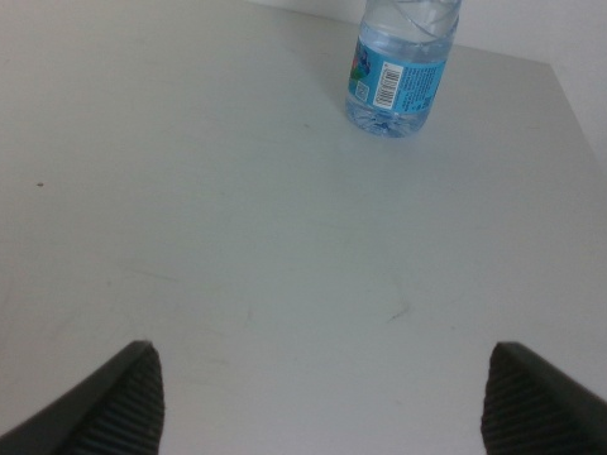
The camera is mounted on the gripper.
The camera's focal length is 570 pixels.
(1) Does reaching the bottle mean moving the hand left or right?
Solution: Right.
(2) How far must I push the gripper forward so the fingertips line up with the bottle (meters)?
Solution: 0.298 m.
(3) Based on the hand-eye camera, up or down to aim at the bottle?
Solution: Up.
